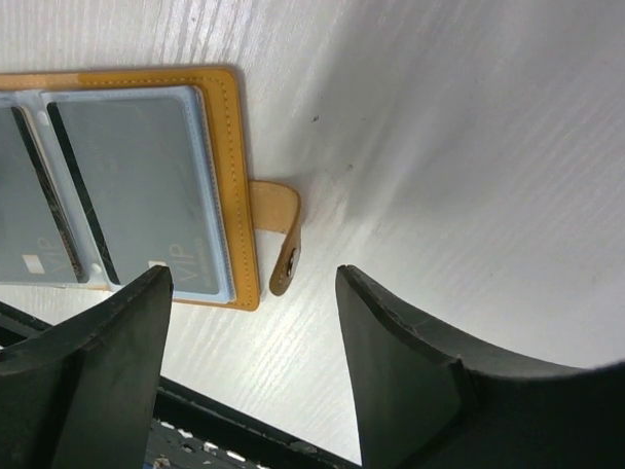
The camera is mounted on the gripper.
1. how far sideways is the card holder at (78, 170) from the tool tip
left: 70 mm
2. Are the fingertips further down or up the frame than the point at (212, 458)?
up
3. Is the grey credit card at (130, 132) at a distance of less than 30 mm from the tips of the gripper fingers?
no
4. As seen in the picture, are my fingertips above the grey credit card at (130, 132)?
no
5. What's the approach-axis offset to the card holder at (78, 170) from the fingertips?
48 mm
